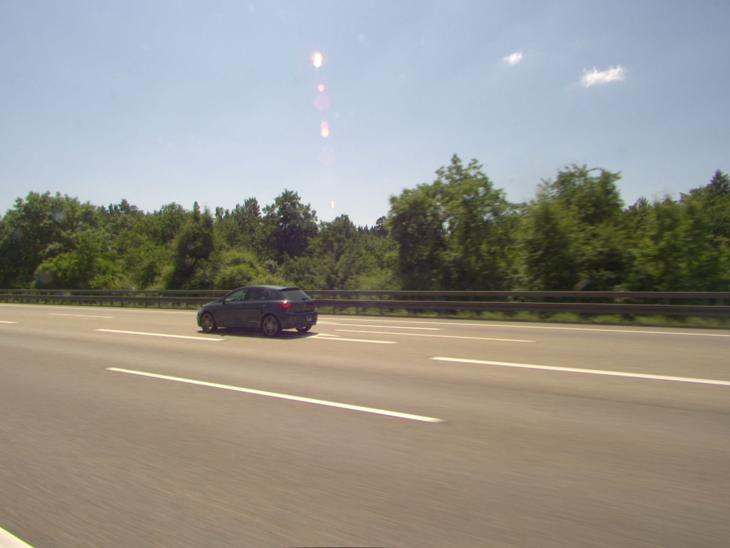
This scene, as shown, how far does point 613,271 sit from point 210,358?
2120 centimetres

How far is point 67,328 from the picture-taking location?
48.2 feet

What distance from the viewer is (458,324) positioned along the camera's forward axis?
644 inches

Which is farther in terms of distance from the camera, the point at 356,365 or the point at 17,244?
the point at 17,244

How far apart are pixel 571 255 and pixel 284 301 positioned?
14.5 meters

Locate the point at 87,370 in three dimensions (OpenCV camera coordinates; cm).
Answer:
(-487, 162, 753)

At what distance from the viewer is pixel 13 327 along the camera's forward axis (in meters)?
14.8

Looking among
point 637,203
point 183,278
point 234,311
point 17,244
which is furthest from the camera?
point 637,203

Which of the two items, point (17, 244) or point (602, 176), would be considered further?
point (17, 244)

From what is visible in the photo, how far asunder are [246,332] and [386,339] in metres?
4.47

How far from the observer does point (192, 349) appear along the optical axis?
33.2 ft

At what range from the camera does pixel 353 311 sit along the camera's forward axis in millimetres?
21410

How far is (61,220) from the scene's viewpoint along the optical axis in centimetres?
5149

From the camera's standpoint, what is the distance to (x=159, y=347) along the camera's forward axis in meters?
10.3

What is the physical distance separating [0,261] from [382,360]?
57.1 m

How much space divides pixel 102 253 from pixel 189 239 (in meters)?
20.1

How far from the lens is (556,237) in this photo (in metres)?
23.8

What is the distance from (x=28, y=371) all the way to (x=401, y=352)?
7035 mm

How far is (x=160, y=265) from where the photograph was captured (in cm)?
4059

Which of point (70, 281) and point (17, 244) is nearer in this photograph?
point (70, 281)

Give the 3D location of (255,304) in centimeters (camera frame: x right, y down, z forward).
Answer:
(-320, 87, 1288)

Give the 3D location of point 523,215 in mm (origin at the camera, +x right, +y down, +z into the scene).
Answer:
(9219, -3273, 26963)

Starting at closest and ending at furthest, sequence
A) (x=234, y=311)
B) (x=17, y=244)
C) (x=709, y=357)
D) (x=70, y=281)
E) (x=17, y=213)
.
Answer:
(x=709, y=357) → (x=234, y=311) → (x=70, y=281) → (x=17, y=213) → (x=17, y=244)
